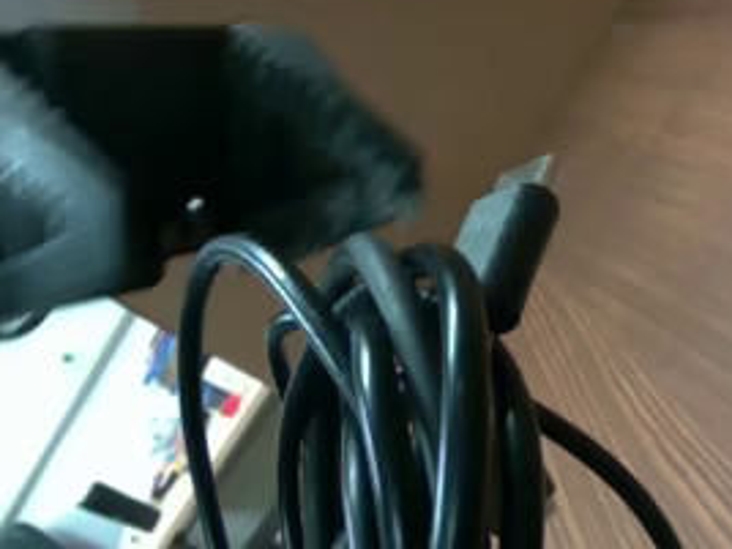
Looking at the surface at (681, 479) and the surface at (730, 241), the one further back is the surface at (730, 241).
The image puts the surface at (725, 424) at a depth of 0.404 m.
The camera sees the surface at (583, 195) at a depth of 0.709 m.
The distance from the camera to the surface at (350, 214) is 0.214 m.
The camera is separated from the surface at (421, 211) by 0.913 m.
